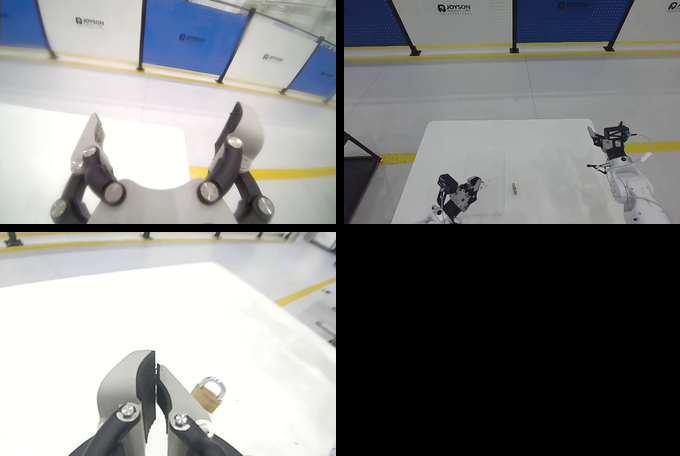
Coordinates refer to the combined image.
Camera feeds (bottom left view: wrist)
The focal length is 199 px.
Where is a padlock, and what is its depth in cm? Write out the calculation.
Pixel: (205, 396)
Edges: (199, 381), (221, 403)
Size in the image = sqrt((221 - 199)**2 + (403 - 381)**2) = 31 px
Actual size ~ 4.4 cm
Depth = focal length * actual size / size in the image = 199 * 4.4 / 31 = 28.2 cm
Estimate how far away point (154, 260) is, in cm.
200.4
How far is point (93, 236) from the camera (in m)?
2.013
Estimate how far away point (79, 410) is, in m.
0.266
